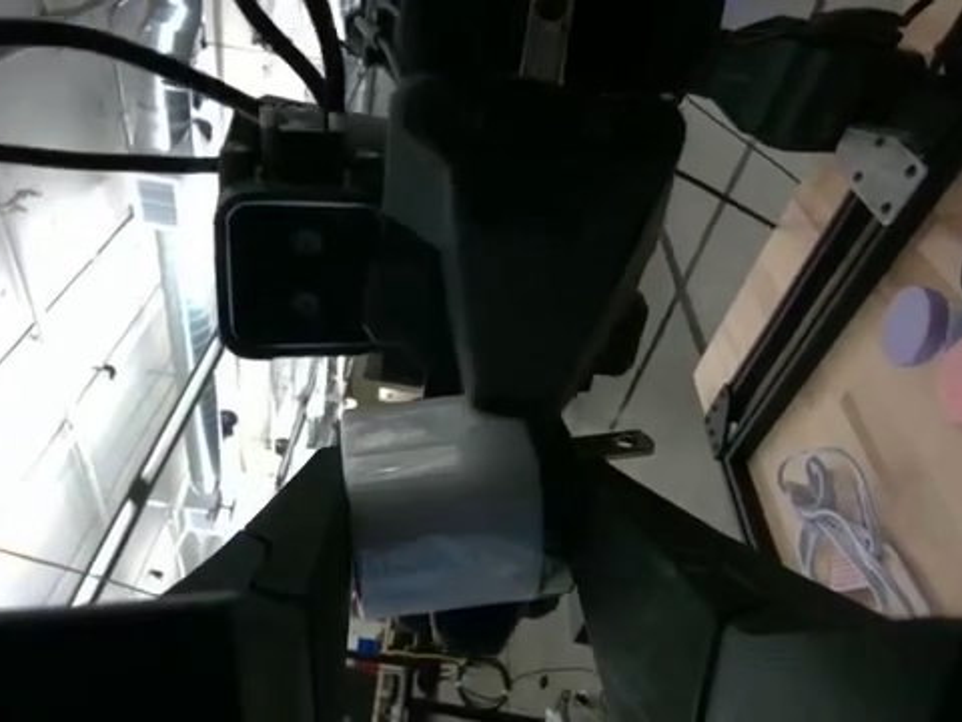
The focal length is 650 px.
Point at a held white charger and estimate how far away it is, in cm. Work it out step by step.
Position in the image: (443, 502)
Edge pixels: (441, 400), (465, 607)
Size in the image = √((465 - 441)² + (607 - 400)²) = 208 px
Real size ≈ 3.1 cm
Distance = focal length · real size / size in the image = 650 · 3.1 / 208 = 9.7 cm
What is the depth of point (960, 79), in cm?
43.3
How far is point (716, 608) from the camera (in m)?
0.061
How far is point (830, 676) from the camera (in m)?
0.047
